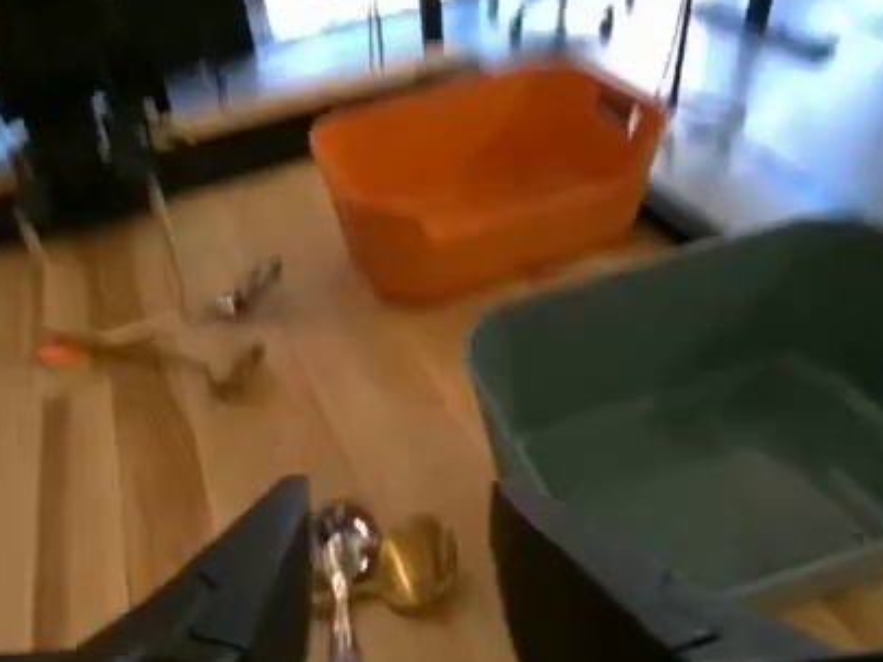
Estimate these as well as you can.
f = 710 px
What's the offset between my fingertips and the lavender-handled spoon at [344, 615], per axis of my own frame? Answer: Should be 15 mm to the left, 142 mm down and 152 mm forward.
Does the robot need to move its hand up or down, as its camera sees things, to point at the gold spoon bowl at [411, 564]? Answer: It's down.
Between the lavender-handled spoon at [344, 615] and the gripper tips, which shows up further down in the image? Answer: The lavender-handled spoon at [344, 615] is further down in the image.
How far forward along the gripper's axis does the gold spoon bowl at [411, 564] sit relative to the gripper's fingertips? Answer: Estimated 156 mm.
